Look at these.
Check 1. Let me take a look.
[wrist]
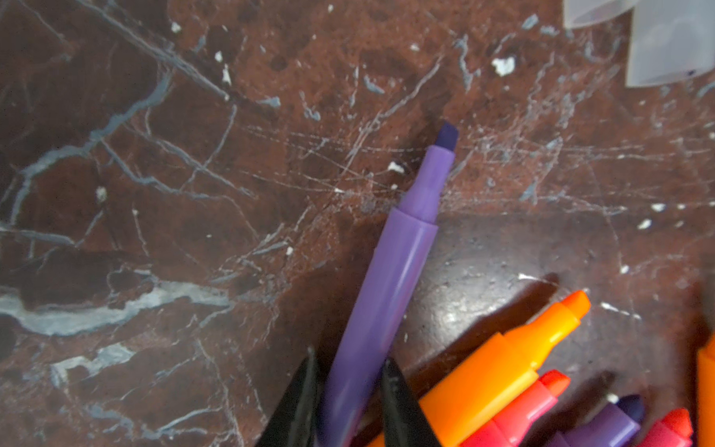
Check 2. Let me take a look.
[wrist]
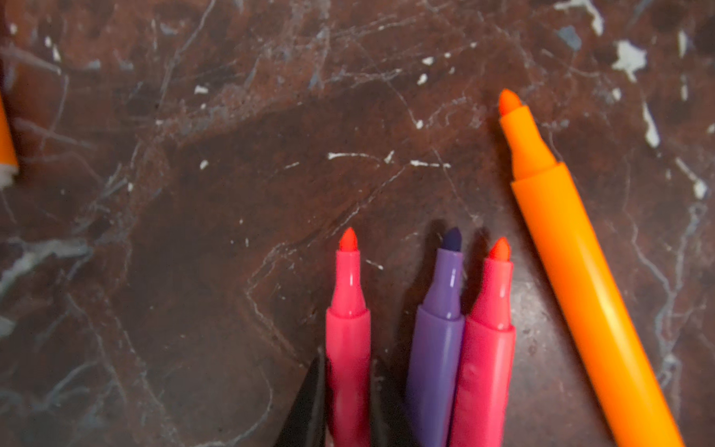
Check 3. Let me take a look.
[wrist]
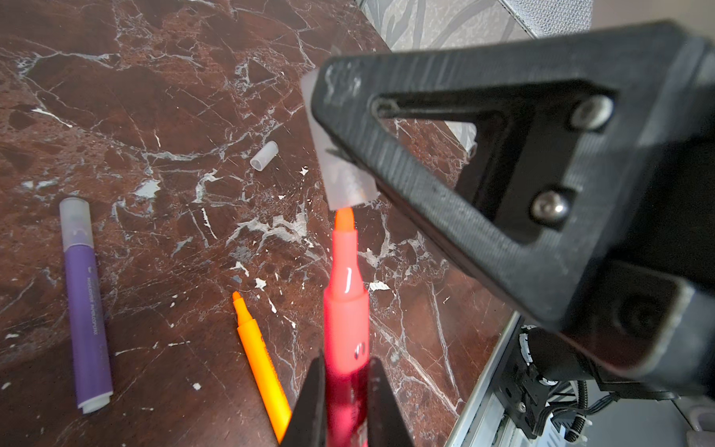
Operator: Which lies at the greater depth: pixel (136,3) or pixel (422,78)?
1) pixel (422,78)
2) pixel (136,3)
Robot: 2) pixel (136,3)
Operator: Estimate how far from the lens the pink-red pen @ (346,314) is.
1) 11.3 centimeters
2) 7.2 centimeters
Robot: 2) 7.2 centimeters
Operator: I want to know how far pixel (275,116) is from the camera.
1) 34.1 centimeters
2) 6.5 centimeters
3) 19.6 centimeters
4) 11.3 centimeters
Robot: 1) 34.1 centimeters
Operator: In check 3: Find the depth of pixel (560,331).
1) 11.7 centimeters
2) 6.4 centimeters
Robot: 2) 6.4 centimeters
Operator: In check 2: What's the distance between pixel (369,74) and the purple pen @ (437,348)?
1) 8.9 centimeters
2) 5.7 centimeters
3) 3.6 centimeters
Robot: 1) 8.9 centimeters
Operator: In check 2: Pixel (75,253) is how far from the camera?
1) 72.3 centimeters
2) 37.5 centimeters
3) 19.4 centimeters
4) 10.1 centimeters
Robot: 4) 10.1 centimeters
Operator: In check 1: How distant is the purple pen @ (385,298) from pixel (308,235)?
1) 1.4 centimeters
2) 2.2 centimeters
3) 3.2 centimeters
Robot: 3) 3.2 centimeters
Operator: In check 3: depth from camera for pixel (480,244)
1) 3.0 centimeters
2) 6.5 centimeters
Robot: 2) 6.5 centimeters
